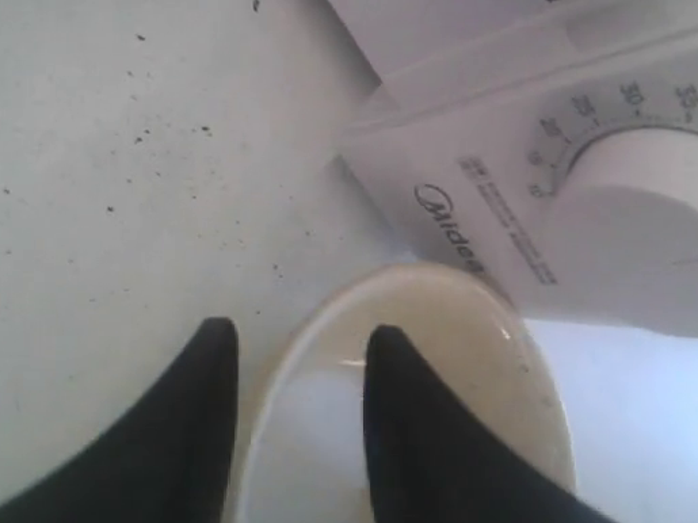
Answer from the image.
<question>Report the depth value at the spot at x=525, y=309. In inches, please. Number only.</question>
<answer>7.7</answer>
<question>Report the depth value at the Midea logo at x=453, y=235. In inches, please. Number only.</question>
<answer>7.6</answer>
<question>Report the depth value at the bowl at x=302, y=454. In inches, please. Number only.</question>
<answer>8.1</answer>
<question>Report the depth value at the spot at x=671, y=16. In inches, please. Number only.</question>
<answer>4.7</answer>
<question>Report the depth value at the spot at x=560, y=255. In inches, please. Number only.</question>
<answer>6.3</answer>
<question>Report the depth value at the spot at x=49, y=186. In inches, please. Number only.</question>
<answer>6.9</answer>
